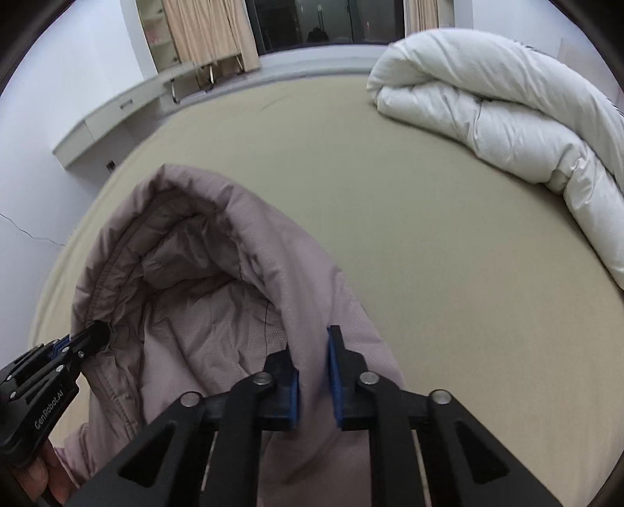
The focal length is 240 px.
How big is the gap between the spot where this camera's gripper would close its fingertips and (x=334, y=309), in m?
0.02

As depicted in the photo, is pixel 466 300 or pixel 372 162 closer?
pixel 466 300

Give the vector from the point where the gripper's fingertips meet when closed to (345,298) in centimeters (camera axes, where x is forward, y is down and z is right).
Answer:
(1.2, -2.0, 1.7)

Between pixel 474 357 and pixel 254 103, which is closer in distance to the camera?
pixel 474 357

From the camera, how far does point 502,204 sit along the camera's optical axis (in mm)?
266

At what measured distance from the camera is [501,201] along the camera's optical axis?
0.881 feet

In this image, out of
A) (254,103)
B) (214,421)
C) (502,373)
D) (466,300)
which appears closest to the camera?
(214,421)

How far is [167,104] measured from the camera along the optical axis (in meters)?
1.32

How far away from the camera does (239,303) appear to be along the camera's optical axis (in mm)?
194

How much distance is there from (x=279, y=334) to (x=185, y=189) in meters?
0.12

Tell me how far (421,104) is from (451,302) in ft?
1.32

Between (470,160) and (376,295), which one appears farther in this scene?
(470,160)

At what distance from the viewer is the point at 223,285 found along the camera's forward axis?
0.20m

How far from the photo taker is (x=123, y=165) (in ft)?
1.89

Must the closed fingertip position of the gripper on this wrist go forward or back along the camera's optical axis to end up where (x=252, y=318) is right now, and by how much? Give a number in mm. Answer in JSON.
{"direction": "forward", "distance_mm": 57}

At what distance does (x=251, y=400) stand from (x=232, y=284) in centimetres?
14.9

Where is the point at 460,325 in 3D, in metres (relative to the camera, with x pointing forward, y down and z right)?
(0.188, 0.051, 0.135)

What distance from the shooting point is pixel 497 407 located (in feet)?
0.45

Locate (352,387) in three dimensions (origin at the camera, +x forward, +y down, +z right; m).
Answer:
(0.077, 0.041, 0.013)

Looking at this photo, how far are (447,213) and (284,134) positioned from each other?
1.162 feet

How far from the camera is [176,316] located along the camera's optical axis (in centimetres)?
19.5

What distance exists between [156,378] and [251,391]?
16.6 centimetres

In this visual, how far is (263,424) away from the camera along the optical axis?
6.4 centimetres

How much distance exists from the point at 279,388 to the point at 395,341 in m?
0.14

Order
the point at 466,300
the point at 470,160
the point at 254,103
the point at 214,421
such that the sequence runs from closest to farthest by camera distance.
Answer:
1. the point at 214,421
2. the point at 466,300
3. the point at 470,160
4. the point at 254,103

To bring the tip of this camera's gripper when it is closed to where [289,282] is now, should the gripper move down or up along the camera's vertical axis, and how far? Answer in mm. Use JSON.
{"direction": "up", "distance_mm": 31}

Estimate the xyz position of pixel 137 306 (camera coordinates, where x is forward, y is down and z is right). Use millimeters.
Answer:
(190, 36, -177)
